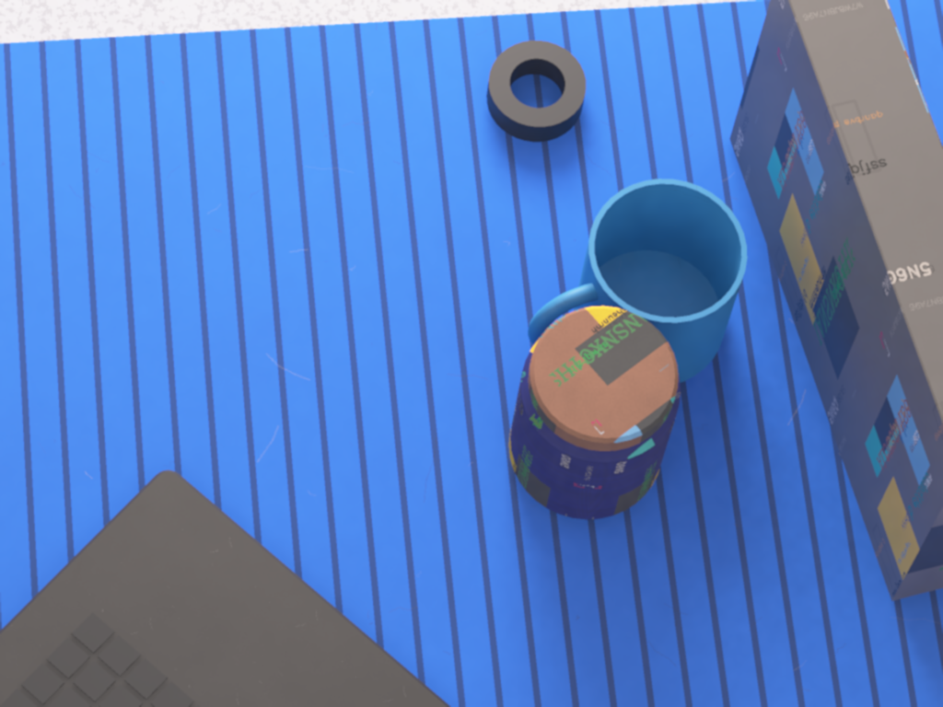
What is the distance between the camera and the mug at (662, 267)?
1.86 m

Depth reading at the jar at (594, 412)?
1.71 m

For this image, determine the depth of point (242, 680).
1.74 m

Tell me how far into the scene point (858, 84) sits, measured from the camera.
1.71 m

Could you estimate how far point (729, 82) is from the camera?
1.92 m

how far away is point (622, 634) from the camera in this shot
1.78 m

